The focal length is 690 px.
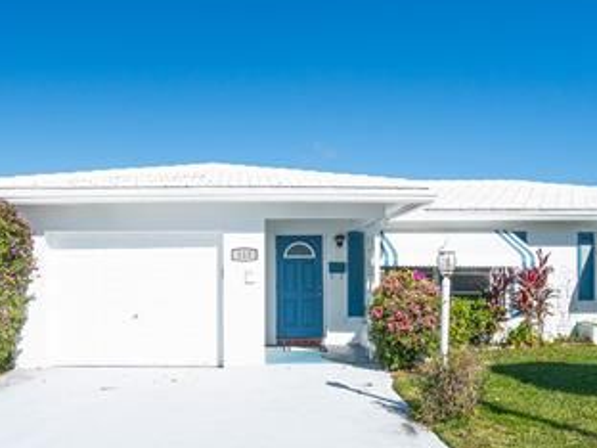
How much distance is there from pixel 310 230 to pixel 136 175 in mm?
4801

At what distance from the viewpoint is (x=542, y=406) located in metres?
10.2

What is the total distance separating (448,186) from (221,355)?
12040mm

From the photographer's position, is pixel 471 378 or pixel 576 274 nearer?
pixel 471 378

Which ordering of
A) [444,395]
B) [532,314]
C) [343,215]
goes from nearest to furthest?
[444,395], [343,215], [532,314]

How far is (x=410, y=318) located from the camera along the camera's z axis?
12599 mm

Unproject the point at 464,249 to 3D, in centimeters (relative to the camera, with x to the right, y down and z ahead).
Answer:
(411, 71, 1764)

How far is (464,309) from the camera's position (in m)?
15.9

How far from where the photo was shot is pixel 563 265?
60.5 ft

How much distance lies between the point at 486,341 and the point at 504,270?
1861mm

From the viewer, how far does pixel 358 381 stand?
11842 millimetres

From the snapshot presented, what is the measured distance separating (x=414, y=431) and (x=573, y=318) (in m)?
11.3

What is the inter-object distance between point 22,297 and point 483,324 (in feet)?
35.8

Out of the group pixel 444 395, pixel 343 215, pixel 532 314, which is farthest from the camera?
pixel 532 314

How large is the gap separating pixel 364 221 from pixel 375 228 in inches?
15.2

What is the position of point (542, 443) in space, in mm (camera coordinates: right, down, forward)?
(2842, 2587, 8103)

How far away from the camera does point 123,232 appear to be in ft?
44.9

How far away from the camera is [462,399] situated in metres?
9.05

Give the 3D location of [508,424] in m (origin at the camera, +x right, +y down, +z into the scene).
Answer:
(2.74, 2.65, 9.09)

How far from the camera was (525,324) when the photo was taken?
17.8 metres

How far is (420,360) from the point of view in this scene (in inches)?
498

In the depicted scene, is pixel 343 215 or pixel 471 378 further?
pixel 343 215

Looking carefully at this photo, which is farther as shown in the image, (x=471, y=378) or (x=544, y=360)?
(x=544, y=360)
